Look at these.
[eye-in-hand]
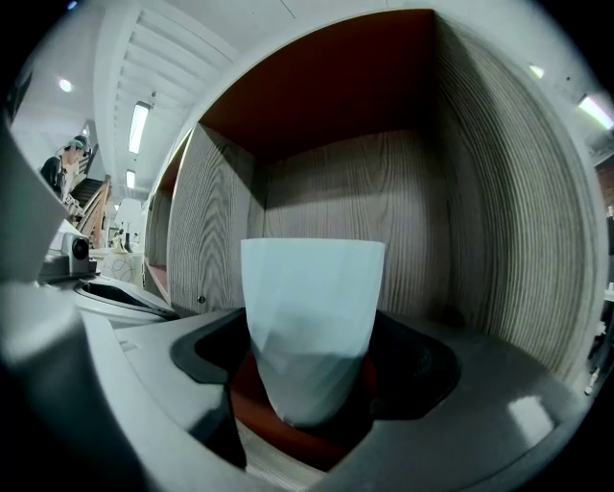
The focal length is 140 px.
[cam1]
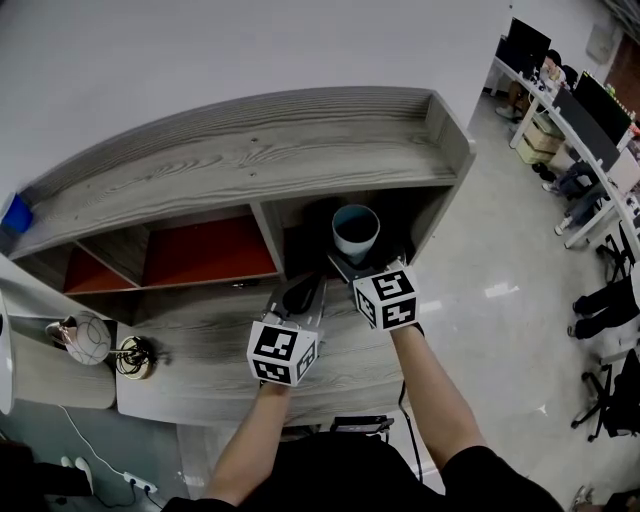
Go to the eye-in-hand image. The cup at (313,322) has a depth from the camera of 2.0 inches.
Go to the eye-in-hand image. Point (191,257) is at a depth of 5.2 inches.
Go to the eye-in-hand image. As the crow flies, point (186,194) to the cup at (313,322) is 6.8 inches.
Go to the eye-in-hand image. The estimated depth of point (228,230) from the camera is 6.9 inches.
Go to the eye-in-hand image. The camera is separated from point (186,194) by 5.0 inches.
